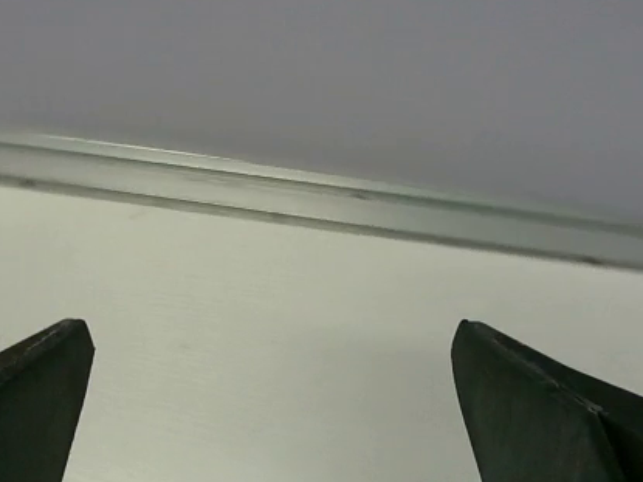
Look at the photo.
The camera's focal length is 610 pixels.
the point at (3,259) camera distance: 37.6 cm
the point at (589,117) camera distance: 35.5 cm
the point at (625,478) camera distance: 7.8 cm
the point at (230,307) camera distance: 36.2 cm
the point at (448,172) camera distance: 40.9 cm
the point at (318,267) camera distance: 37.9 cm
